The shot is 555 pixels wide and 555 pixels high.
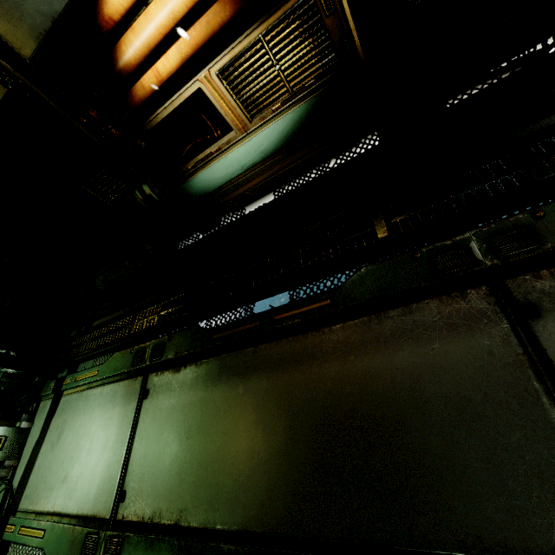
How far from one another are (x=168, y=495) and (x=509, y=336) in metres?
2.91

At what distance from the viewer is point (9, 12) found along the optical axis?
282 centimetres

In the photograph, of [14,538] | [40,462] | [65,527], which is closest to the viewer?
[65,527]

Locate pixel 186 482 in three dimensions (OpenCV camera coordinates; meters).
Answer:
(-0.79, 1.77, 2.39)

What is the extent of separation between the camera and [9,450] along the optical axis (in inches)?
163

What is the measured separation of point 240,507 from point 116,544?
137 centimetres

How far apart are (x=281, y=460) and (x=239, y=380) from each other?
77 cm

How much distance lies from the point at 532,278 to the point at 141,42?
14.1 feet

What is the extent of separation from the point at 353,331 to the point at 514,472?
114 cm

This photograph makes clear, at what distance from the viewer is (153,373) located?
332 centimetres

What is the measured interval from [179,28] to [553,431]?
4651mm

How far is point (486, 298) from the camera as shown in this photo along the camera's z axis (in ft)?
5.93

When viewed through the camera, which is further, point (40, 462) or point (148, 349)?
point (40, 462)

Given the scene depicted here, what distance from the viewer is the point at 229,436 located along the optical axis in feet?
7.77

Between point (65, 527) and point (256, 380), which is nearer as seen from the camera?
point (256, 380)

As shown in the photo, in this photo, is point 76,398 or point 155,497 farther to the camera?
point 76,398

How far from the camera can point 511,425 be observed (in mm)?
1476

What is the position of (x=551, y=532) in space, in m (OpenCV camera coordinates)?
(1.23, 1.15, 1.25)

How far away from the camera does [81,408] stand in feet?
12.6

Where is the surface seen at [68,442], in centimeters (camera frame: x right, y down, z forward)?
(-274, 216, 363)

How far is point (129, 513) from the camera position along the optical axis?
2562 mm

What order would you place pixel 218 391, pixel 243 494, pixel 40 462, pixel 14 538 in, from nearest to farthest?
pixel 243 494, pixel 218 391, pixel 14 538, pixel 40 462

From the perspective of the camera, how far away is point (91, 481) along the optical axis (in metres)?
3.04
